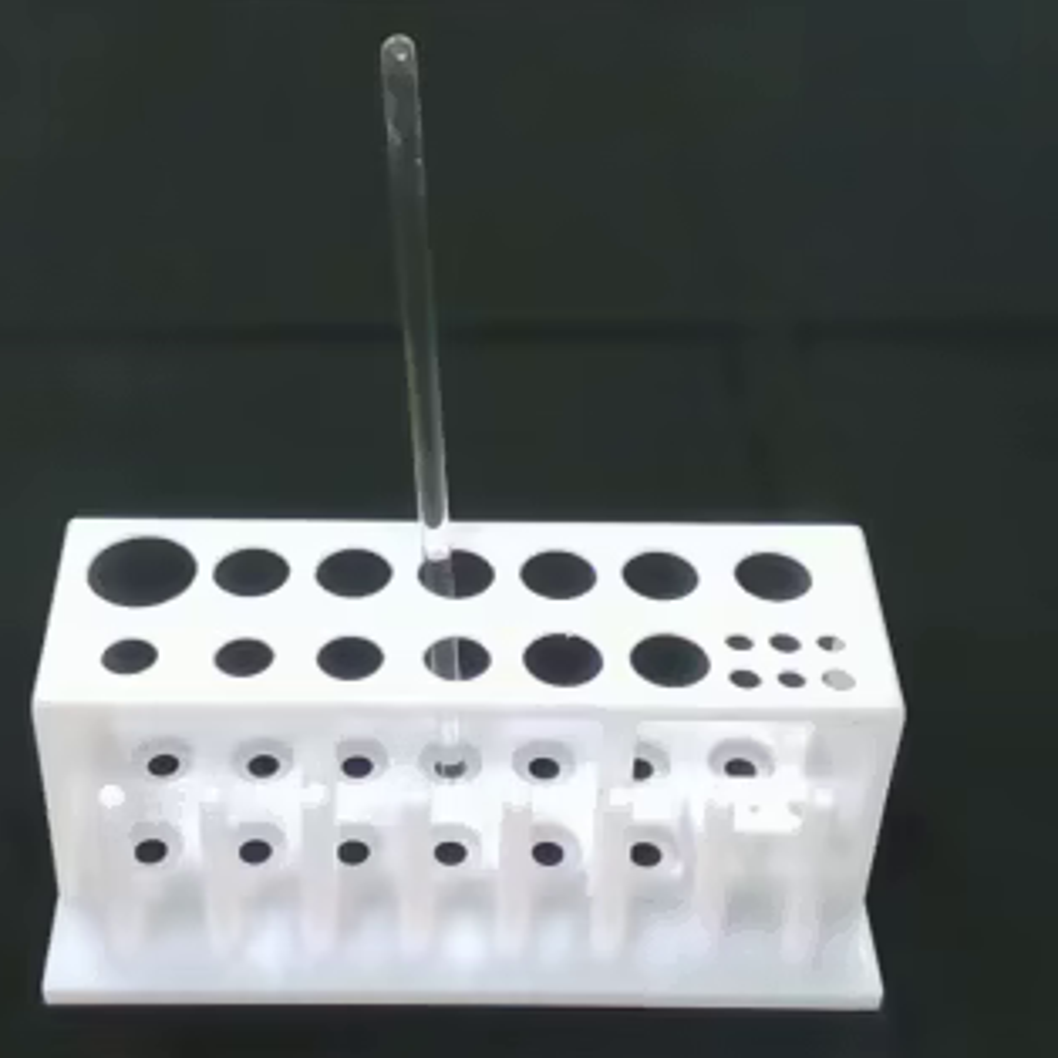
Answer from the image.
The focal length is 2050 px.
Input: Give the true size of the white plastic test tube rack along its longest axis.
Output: approx. 225 millimetres
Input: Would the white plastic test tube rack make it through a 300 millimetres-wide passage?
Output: yes
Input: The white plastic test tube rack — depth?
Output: approx. 550 millimetres
